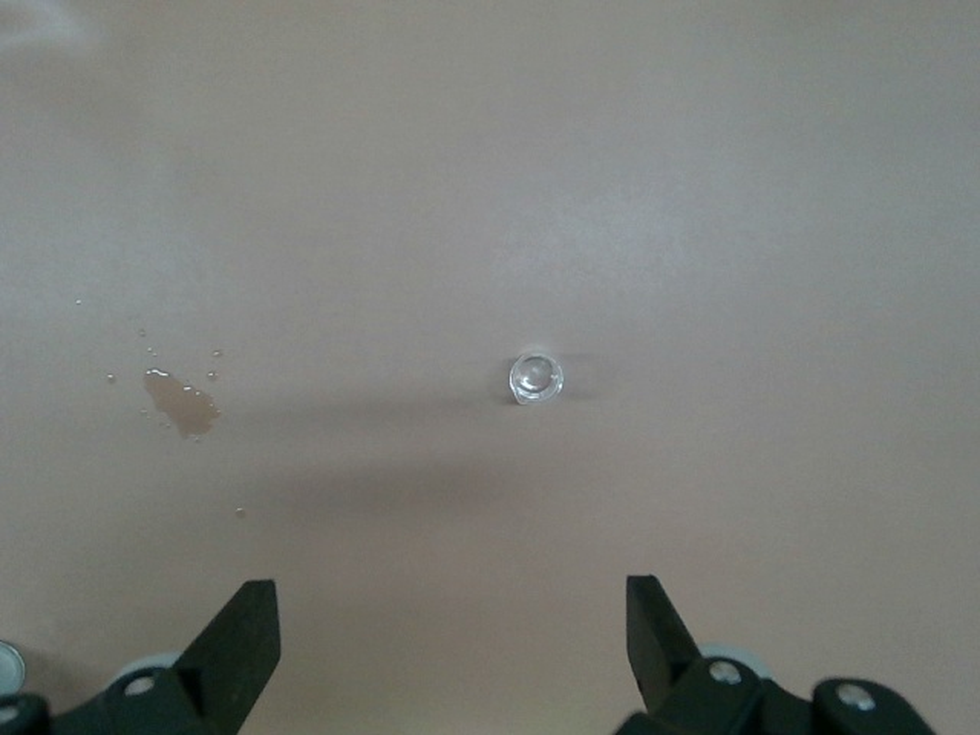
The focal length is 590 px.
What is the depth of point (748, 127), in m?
0.588
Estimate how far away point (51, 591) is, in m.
0.676
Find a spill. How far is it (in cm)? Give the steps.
Position in the image: (189, 406)
Edge pixels: (151, 369), (209, 430)
Span in the image = √((209 − 151)² + (430 − 369)²) = 84 px
Actual span ≈ 9.1 cm
Depth = focal length × actual span / span in the image = 590 × 9.1 / 84 = 63.9 cm
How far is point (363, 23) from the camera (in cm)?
59.1
